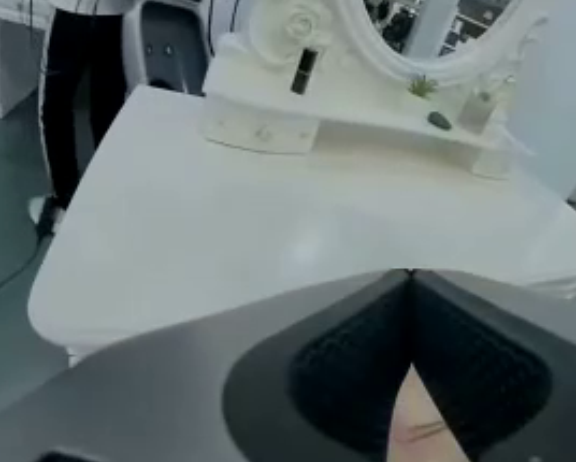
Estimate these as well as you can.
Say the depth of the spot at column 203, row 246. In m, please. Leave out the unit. 0.363
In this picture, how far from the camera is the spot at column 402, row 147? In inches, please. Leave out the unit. 24.6
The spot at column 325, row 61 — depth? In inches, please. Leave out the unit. 20.8
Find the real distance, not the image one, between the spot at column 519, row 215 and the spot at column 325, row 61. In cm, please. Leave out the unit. 49.4
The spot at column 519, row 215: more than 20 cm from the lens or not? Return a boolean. True
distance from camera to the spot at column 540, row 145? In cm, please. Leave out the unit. 75.8
